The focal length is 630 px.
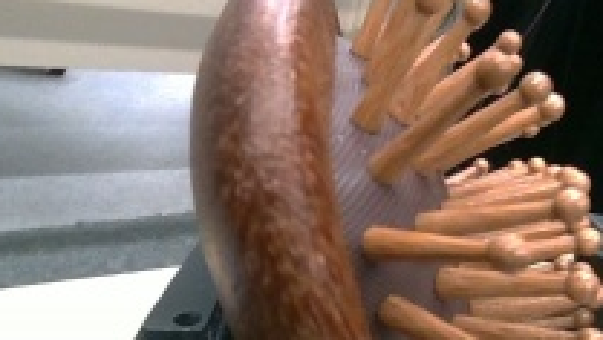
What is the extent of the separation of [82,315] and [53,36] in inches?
40.45

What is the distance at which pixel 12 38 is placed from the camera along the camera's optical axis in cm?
121.7

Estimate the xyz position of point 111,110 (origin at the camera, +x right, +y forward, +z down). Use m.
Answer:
(-0.535, 1.845, -0.164)

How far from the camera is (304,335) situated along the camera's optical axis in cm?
6.1

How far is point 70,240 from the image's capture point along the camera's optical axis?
1332mm

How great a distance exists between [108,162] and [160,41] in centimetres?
41.6

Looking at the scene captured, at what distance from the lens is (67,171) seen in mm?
1537

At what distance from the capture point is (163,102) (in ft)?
6.46

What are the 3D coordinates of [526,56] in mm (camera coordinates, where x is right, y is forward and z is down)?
(469, 1286, -236)

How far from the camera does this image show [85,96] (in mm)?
1887

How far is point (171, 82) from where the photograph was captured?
2105 mm

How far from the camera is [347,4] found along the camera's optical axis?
1.44m

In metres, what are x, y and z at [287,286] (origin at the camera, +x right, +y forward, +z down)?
(-0.001, 0.062, 0.012)

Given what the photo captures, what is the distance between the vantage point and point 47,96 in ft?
6.02
